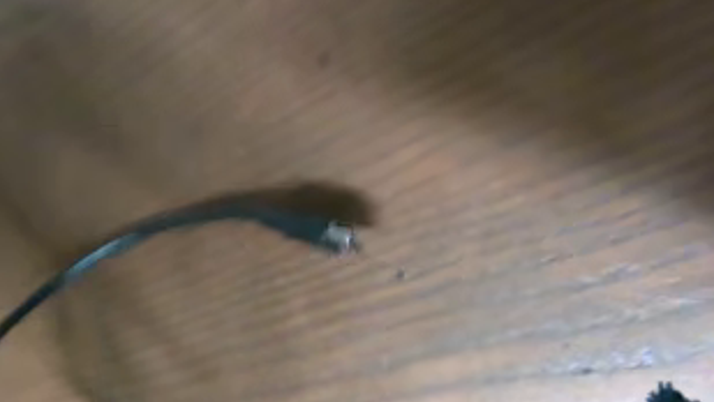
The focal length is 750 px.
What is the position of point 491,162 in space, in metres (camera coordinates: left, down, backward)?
(-0.031, -0.009, -0.187)

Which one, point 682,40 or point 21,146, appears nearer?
point 682,40

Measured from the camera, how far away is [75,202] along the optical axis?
0.25 m

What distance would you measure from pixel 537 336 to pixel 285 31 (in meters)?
0.10

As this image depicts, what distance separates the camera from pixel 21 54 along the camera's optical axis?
0.27 m

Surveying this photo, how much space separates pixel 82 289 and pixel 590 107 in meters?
0.17

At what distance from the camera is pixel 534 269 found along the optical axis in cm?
18.2

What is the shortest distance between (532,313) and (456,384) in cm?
2.6

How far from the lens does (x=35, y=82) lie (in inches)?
10.29

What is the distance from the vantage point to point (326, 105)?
206 millimetres

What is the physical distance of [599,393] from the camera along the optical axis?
176 mm

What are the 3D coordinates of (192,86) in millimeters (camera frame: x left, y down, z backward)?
(51, -35, -228)

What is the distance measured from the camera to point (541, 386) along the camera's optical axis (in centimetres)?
18.1

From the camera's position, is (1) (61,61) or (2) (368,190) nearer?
(2) (368,190)

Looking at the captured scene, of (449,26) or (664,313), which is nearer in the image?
(664,313)

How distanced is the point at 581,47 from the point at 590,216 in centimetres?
3.8

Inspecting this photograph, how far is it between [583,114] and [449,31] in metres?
0.04

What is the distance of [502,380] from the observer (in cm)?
18.5

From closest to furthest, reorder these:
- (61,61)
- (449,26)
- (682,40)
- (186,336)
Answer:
(682,40)
(449,26)
(186,336)
(61,61)

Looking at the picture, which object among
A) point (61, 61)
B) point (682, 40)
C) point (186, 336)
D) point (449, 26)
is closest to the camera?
point (682, 40)

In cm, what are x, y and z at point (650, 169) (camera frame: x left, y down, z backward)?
(-6.1, -0.6, -17.2)

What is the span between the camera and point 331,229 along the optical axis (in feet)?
0.68

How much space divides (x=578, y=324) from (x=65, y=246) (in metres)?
0.17
